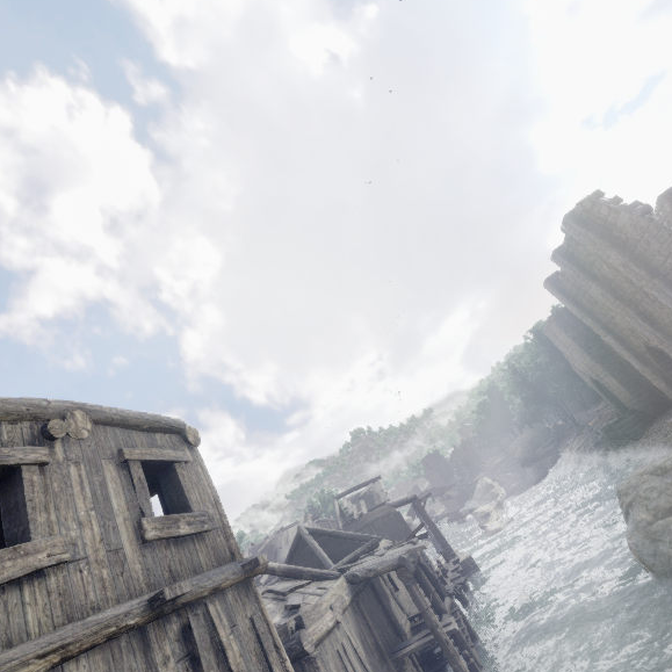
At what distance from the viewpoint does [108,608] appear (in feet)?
13.5

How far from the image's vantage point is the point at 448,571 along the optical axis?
21700 mm

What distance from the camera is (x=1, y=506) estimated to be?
14.0 ft

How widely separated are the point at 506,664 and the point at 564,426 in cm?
4707

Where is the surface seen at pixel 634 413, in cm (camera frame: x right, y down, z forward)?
(2486, 644, 3136)

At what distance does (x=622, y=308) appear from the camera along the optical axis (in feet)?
75.5

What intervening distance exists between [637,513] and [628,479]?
1.76 metres

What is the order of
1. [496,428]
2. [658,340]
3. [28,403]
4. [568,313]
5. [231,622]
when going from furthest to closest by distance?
[496,428]
[568,313]
[658,340]
[231,622]
[28,403]

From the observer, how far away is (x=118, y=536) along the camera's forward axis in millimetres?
4789

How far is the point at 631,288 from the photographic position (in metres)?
21.6

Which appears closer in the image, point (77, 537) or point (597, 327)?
point (77, 537)

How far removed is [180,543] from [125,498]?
1054 millimetres

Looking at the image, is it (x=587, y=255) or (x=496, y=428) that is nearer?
(x=587, y=255)

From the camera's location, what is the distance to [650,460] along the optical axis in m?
24.7

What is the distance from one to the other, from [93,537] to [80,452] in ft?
3.89

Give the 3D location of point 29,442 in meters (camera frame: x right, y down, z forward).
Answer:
(-3.83, 1.33, 4.64)

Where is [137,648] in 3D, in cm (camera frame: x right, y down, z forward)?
(-215, 338, 410)

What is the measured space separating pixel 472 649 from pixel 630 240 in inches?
796

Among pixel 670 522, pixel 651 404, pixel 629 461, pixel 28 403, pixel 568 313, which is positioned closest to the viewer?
pixel 28 403

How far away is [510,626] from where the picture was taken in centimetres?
1770

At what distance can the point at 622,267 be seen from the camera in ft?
66.7

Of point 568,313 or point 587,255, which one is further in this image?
point 568,313

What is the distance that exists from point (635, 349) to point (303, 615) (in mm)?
27494
